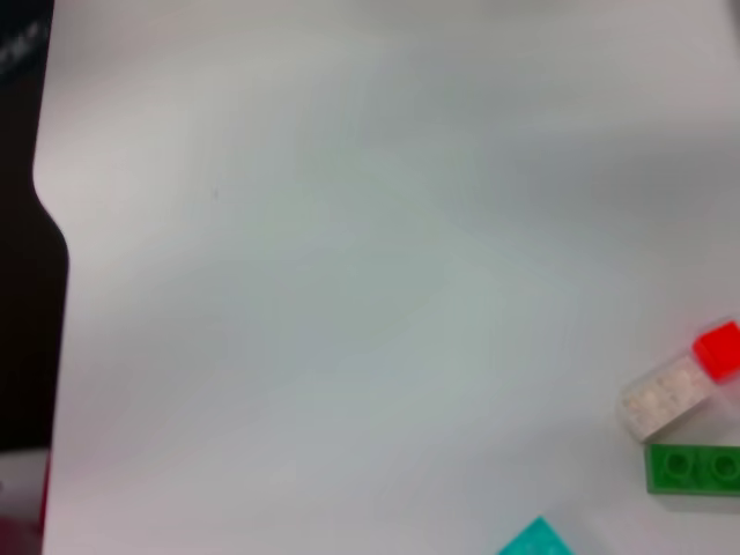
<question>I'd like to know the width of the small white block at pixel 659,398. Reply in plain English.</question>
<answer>The width across the small white block at pixel 659,398 works out to 0.019 m.</answer>
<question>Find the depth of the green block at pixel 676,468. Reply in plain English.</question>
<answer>The distance from the camera to the green block at pixel 676,468 is 0.255 m.</answer>
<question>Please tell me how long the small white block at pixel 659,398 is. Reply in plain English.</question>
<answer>Tip to tip, the small white block at pixel 659,398 measures about 0.037 m.</answer>
